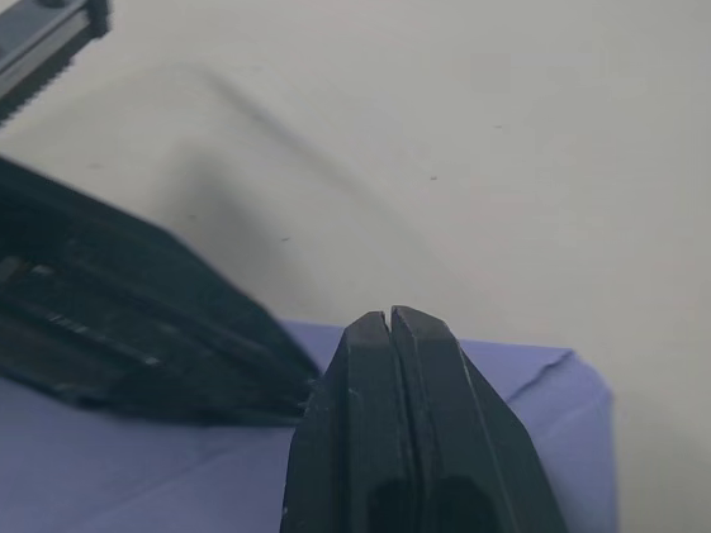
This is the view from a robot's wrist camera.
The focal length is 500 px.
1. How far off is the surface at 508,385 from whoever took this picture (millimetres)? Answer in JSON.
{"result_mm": 96}
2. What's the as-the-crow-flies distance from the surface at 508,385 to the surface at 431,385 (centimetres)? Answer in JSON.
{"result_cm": 3.5}
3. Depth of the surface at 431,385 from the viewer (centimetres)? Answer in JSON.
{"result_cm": 6.7}
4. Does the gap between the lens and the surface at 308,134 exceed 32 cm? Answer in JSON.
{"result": false}
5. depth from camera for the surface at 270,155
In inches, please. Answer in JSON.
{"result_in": 5.9}
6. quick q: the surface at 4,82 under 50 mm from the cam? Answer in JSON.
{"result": false}
